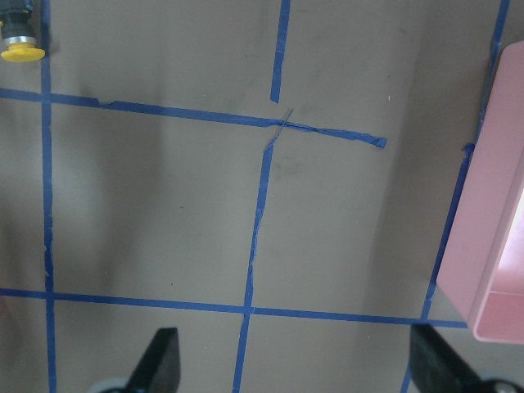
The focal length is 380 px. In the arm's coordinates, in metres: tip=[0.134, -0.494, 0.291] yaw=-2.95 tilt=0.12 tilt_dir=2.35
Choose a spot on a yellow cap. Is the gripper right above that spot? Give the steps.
Yellow cap: at (20, 52)
Spot straight below the gripper: (258, 196)
Error right in the image ≈ -0.224 m
Error up in the image ≈ 0.159 m
Image right, in the arm's axes = (cos(yaw), sin(yaw)) = (cos(-2.95), sin(-2.95)) = (-0.982, -0.190)
Image up, in the arm's axes = (-sin(yaw), cos(yaw)) = (0.190, -0.982)
Move = error right × image right + error up × image up = -0.224 × (-0.982, -0.190) + 0.159 × (0.190, -0.982) = (0.250, -0.114) m
New position = tip + move = (0.134, -0.494) + (0.250, -0.114) = (0.384, -0.608) m
Length of the move = √(0.250² + (-0.114)²) = 0.275 m
Lined up (within 0.02 m)? 0.275 ≥ 0.02, so no
